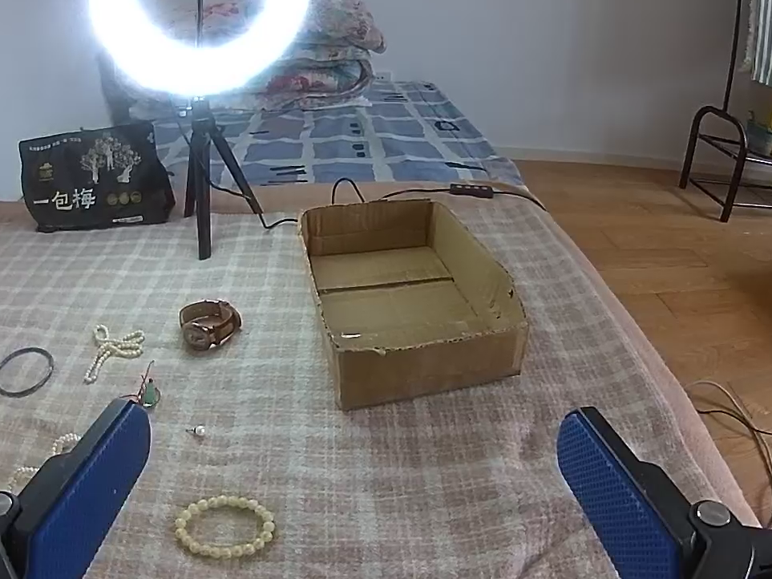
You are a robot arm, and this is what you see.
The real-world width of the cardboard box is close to 0.193 metres.
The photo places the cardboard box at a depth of 0.499 metres.
